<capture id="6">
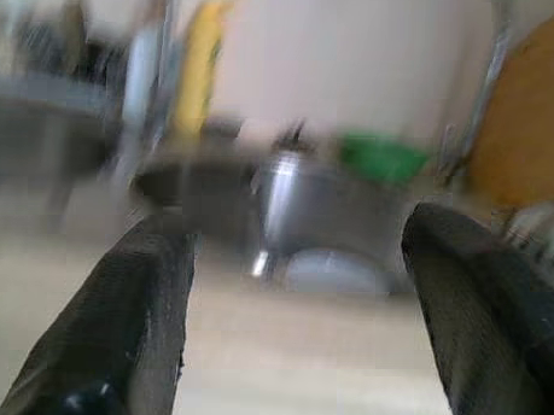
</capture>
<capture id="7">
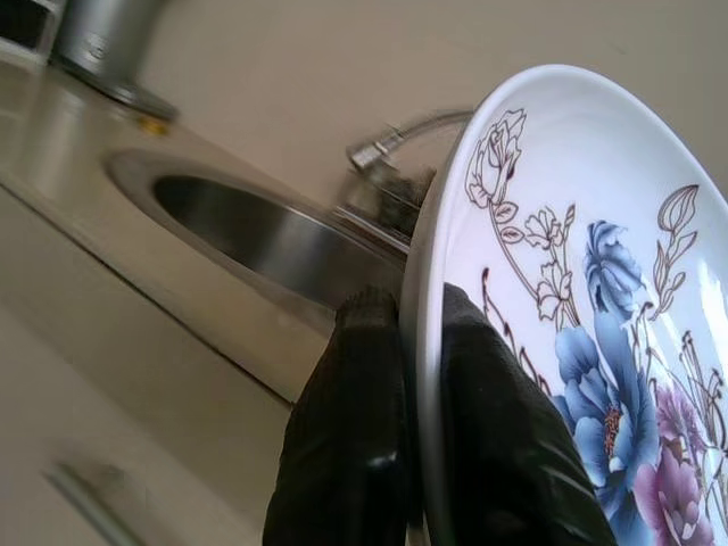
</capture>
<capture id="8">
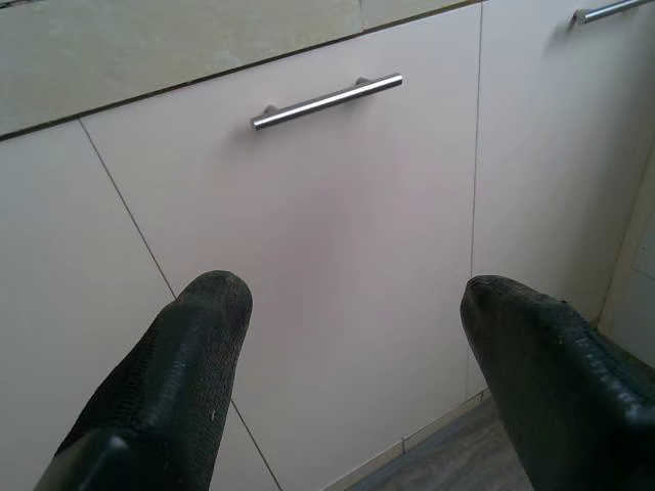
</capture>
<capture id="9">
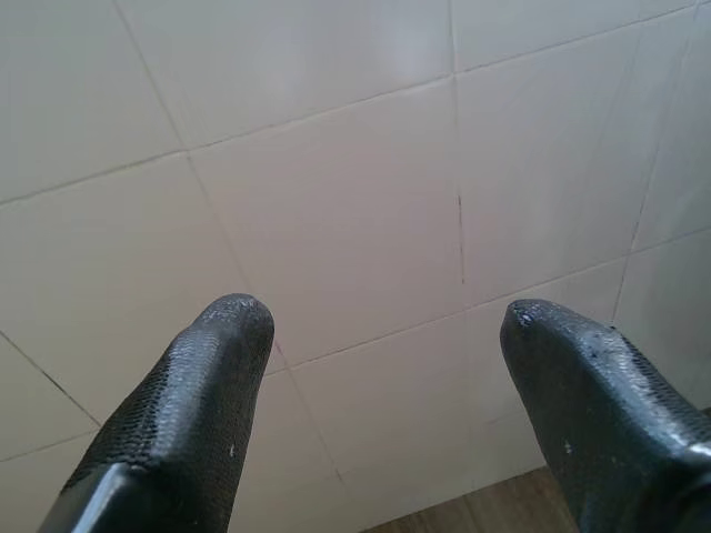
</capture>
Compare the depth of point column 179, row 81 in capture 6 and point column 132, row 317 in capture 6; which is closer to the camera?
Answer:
Point column 132, row 317 in capture 6
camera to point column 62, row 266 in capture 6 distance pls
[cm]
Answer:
24.6 centimetres
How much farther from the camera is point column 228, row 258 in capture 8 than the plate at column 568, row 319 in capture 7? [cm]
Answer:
27.1 centimetres
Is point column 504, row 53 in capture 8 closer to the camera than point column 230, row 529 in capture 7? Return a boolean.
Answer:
False
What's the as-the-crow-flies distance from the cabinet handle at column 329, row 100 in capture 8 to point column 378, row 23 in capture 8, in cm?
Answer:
8.9 centimetres
